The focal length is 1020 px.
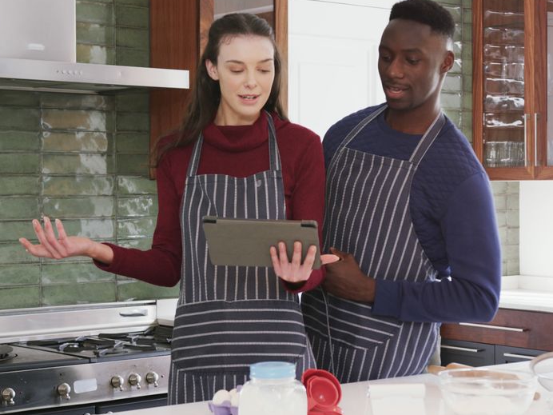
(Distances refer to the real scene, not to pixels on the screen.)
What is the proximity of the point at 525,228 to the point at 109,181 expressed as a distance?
2.24 m

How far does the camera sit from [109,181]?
391 cm

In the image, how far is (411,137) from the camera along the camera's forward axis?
2504mm

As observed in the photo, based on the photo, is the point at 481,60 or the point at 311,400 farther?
the point at 481,60

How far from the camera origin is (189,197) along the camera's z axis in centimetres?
240

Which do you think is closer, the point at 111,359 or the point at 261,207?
the point at 261,207

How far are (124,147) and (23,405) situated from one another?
1.19 metres

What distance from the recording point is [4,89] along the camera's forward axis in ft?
11.8

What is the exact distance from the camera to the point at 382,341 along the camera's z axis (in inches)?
95.7

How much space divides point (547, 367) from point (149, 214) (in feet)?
7.57

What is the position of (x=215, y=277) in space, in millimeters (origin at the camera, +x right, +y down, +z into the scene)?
(-141, 163, 2373)

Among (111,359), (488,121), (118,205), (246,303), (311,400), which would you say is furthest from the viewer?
(488,121)

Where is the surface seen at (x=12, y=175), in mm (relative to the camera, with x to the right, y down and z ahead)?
(-942, -114, 3686)

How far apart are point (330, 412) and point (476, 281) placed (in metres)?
0.63

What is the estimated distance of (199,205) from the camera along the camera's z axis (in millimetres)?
2378

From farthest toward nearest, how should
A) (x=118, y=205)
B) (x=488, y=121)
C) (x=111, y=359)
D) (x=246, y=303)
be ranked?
(x=488, y=121) > (x=118, y=205) > (x=111, y=359) > (x=246, y=303)

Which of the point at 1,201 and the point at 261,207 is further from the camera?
the point at 1,201

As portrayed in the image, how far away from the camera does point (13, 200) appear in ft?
12.1

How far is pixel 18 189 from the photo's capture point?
12.1 feet

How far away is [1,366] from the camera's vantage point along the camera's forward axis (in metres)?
3.07

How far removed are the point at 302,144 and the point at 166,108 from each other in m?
1.51

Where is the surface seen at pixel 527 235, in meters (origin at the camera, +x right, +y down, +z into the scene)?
(1.26, 0.14, 5.08)

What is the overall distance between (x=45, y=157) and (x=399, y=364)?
1.83 meters
